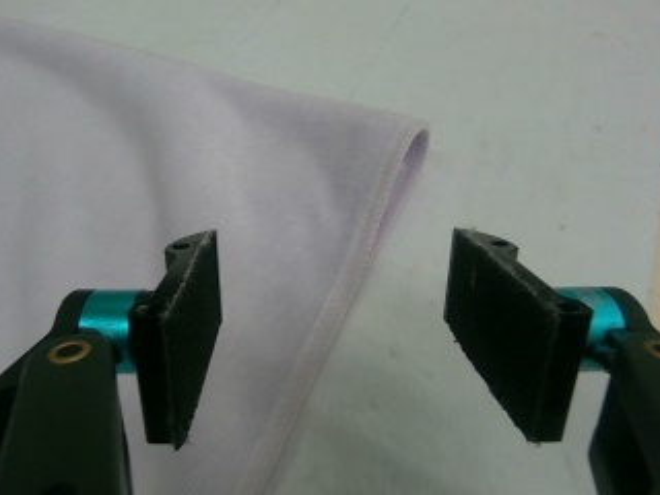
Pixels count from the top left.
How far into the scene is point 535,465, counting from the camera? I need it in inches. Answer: 4.8 in, roughly.
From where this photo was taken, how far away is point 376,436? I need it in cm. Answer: About 12.7 cm.
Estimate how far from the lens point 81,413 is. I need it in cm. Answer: Roughly 5.2 cm from the viewpoint.
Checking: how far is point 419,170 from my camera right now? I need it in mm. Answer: I'd estimate 180 mm.
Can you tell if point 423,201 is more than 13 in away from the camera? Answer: Nope.
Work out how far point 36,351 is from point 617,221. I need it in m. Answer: The distance is about 0.176 m.
